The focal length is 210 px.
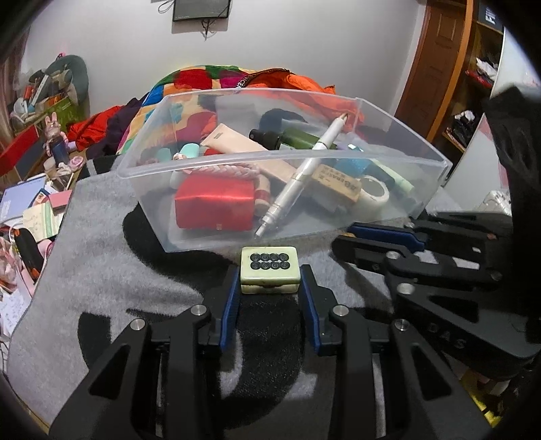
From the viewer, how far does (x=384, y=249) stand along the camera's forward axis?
0.108 meters

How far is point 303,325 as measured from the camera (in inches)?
4.25

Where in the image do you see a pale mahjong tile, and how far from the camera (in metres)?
[269,271], 0.116 metres

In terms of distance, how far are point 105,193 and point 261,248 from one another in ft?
0.572

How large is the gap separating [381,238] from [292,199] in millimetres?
67

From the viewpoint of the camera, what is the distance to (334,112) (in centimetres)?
24.5

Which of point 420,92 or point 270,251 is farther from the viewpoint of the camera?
point 420,92

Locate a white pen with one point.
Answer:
(298, 176)

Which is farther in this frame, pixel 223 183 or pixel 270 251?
pixel 270 251

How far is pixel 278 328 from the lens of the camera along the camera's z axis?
4.16 inches

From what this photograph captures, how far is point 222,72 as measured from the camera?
2.249ft

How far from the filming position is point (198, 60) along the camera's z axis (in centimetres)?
119.0

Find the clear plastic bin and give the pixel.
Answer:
(277, 217)

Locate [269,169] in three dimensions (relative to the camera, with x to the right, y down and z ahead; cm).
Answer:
(-0.1, -2.4, 10.2)

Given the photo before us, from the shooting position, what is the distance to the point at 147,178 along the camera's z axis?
0.279 feet

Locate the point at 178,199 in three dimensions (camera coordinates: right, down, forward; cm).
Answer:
(-4.9, -1.0, 10.1)

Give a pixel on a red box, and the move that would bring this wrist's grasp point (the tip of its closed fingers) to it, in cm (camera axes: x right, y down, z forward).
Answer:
(215, 206), offset (-3.1, -4.1, -1.7)

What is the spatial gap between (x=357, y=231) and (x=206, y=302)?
0.369 feet

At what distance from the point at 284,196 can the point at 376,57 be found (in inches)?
90.04

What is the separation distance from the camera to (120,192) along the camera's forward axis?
0.166 m

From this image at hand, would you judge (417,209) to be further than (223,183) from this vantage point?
Yes
